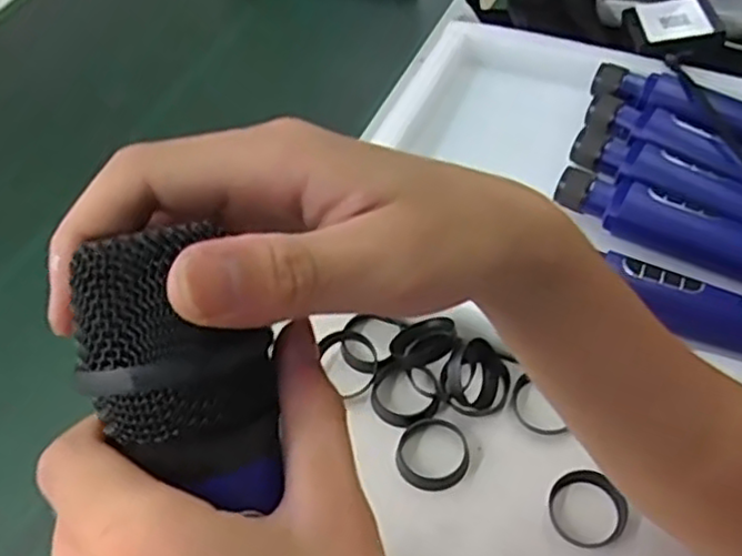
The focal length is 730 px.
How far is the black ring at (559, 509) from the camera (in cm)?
41.8
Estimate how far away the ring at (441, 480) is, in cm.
44.3
